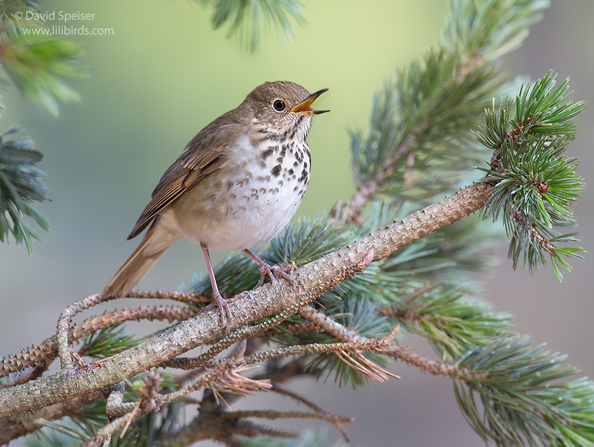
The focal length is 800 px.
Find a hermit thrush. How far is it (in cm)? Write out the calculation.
Location: (230, 184)
Edges: (123, 295), (325, 89)
Apparent size = √((325 - 123)² + (295 - 89)²) = 289 px
Physical size ≈ 15.5 cm
Depth = focal length · physical size / apparent size = 800 · 15.5 / 289 = 42.9 cm
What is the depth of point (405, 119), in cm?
42.7
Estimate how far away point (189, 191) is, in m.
0.44
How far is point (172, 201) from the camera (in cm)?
44.0
